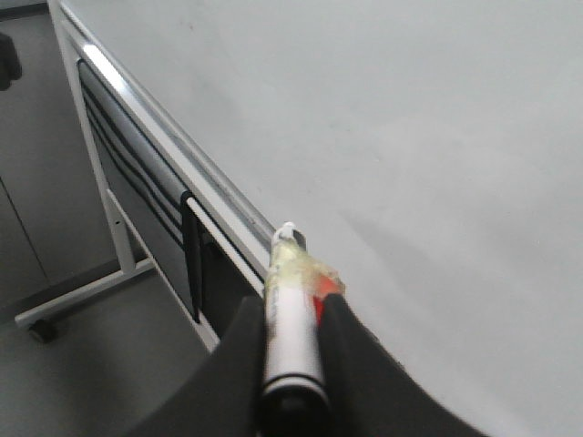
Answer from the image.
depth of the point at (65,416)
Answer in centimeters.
106.7 centimeters.
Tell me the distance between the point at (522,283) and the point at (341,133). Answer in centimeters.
It comes to 12.1 centimeters.
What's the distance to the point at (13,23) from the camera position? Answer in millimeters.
The camera is 744 millimeters from the point at (13,23).
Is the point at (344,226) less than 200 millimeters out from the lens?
Nope
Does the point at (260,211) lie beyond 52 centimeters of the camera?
Nope
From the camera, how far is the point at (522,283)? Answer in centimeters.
I'd say 19.3 centimeters.
